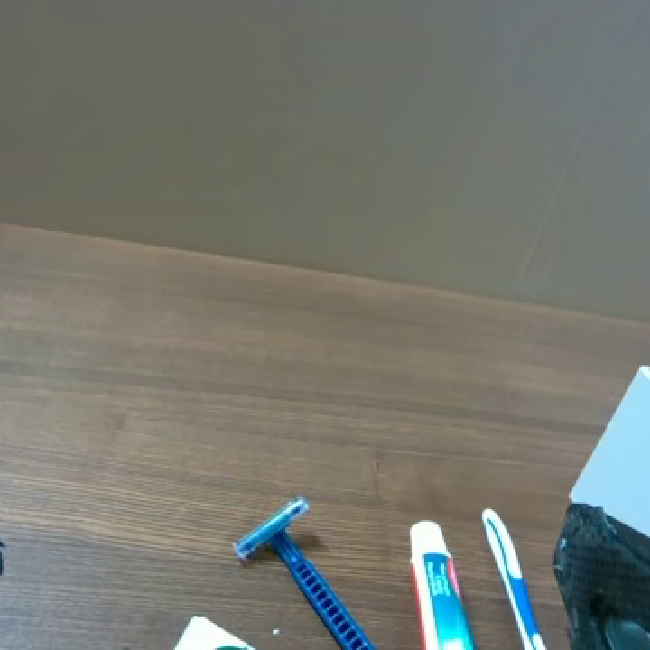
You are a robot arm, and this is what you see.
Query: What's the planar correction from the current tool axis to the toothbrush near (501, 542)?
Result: Right by 0.120 m and down by 0.172 m
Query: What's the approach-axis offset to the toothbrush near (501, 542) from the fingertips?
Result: Approximately 0.162 m
